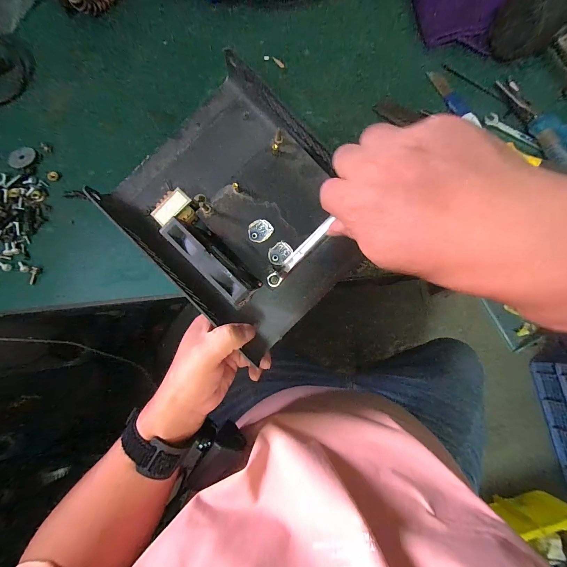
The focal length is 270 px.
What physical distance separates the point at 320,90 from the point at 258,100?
11.3cm

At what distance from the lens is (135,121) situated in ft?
1.056

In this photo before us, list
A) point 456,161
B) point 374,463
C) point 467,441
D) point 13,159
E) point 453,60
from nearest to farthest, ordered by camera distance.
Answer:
1. point 456,161
2. point 374,463
3. point 13,159
4. point 453,60
5. point 467,441

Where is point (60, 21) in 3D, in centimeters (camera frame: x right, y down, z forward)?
(-29.1, -34.2, 35.7)

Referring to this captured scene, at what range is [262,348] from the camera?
0.903ft

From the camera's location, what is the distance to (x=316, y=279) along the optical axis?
27.8 centimetres

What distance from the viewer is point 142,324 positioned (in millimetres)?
888

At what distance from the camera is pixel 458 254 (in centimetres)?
12.5

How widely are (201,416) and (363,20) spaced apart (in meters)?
0.520

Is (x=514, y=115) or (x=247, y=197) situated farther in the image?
(x=514, y=115)

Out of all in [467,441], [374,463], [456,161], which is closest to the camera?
[456,161]

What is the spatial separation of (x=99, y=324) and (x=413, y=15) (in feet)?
3.178

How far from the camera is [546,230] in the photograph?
107 millimetres

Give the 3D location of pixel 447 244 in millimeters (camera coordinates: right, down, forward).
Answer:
(76, -18, 127)

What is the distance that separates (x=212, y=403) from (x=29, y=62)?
466 mm

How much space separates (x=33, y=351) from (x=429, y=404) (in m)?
0.991

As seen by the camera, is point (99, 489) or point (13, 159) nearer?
point (99, 489)

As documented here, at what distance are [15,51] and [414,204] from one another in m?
0.509

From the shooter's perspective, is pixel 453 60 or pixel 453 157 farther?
pixel 453 60

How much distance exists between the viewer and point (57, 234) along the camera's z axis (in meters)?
0.290

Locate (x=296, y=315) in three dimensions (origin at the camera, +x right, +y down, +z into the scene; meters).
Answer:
(0.014, 0.033, 0.280)

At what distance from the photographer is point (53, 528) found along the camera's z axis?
23.4 centimetres

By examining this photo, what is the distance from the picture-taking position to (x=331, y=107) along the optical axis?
336 millimetres
